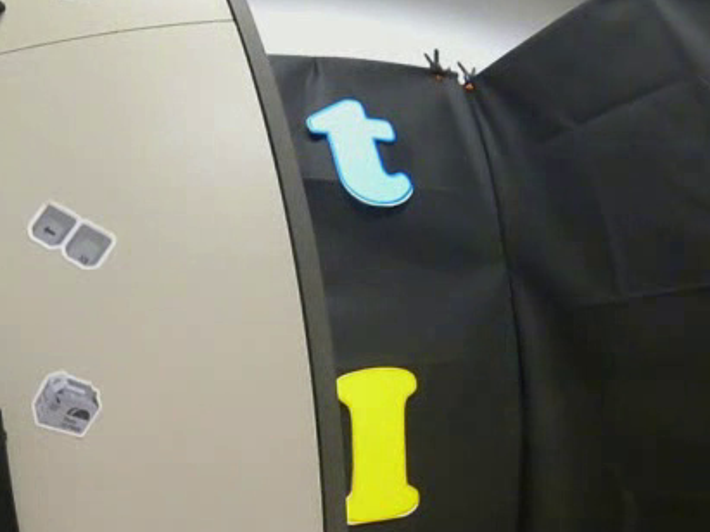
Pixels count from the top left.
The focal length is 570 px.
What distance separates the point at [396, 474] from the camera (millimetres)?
985 mm
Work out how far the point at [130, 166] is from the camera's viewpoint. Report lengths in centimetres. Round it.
37 cm
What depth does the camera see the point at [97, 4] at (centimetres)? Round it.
43 cm
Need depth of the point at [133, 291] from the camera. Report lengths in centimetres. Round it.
34 cm
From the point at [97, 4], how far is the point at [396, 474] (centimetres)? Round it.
96 cm
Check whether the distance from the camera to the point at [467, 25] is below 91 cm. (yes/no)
no
